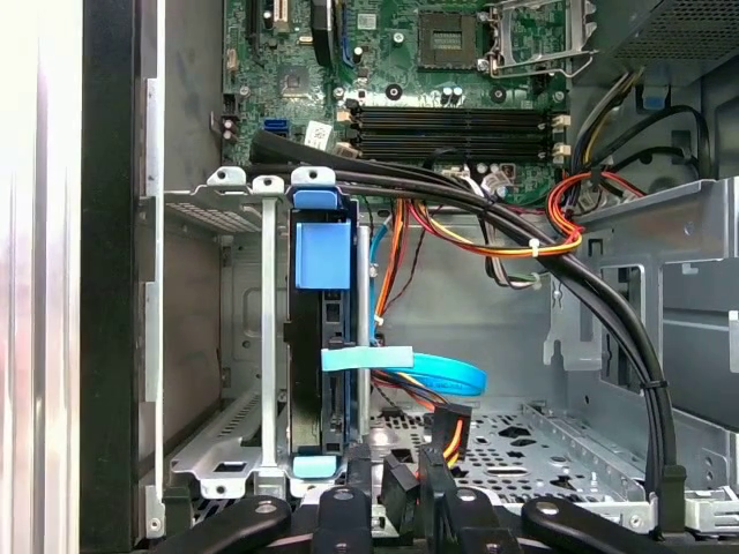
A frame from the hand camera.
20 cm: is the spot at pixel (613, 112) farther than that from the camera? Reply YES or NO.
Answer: YES.
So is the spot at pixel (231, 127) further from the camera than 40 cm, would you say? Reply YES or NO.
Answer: NO.
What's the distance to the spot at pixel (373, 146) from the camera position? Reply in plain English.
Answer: The z-distance from the camera to the spot at pixel (373, 146) is 31.6 cm.
